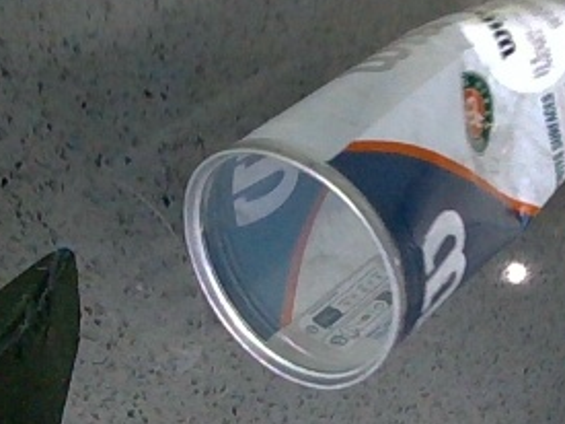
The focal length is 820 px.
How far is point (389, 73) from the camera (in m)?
0.25
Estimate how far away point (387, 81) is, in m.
0.25
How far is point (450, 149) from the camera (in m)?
0.24
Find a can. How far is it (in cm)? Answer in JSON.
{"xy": [512, 103], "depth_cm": 27.8}
